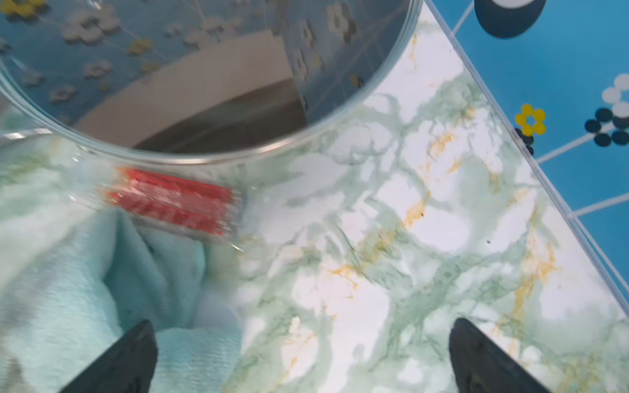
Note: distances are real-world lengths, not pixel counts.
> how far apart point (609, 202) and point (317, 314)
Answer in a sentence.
A string stretched from point (609, 202) to point (317, 314) would measure 28.6 centimeters.
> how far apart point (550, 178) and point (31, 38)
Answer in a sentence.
A string stretched from point (550, 178) to point (31, 38) would measure 48.3 centimeters.
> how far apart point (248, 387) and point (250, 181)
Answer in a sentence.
A string stretched from point (248, 387) to point (250, 181) would measure 14.1 centimeters.
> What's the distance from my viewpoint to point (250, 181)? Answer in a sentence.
The z-distance from the camera to point (250, 181) is 25.4 centimeters.
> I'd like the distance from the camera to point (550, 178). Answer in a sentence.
The distance between the lens and point (550, 178) is 33.8 centimeters.
